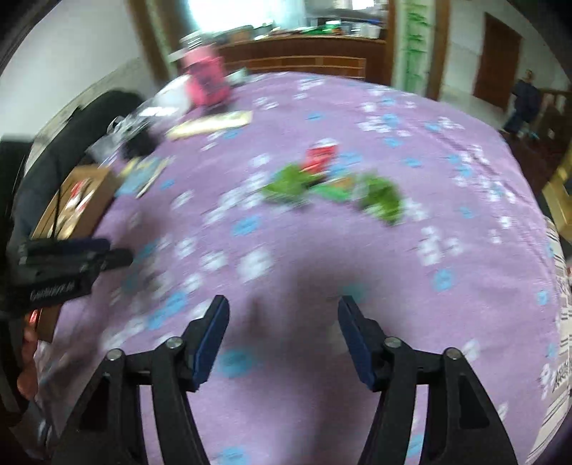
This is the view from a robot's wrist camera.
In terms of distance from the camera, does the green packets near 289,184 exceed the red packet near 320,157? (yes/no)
No
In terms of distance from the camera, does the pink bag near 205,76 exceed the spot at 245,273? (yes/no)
Yes
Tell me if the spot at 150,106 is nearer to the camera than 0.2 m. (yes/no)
No
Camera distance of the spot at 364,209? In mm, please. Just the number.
204
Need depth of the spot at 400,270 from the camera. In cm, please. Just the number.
16.7
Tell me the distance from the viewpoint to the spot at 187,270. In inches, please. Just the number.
7.4
